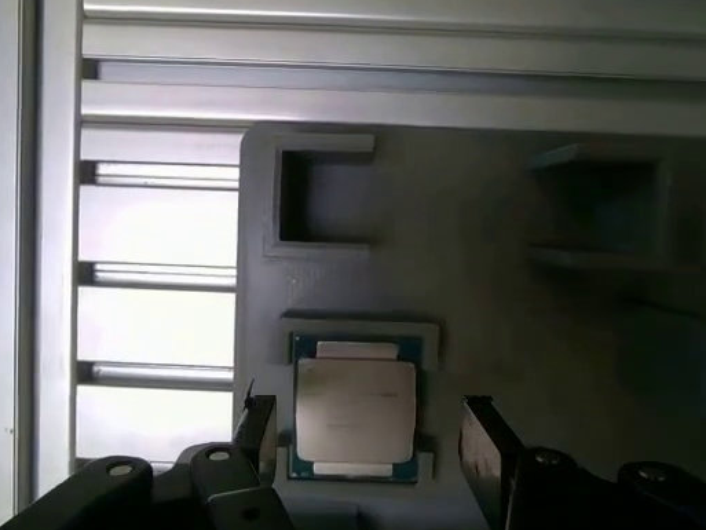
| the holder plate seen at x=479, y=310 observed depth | 0.21 m |
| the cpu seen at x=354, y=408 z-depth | 0.19 m |
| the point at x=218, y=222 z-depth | 0.21 m |
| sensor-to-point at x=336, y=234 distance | 0.20 m |
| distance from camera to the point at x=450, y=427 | 0.21 m |
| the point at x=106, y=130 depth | 0.20 m |
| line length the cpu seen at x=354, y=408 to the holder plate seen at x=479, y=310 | 0.06 m |
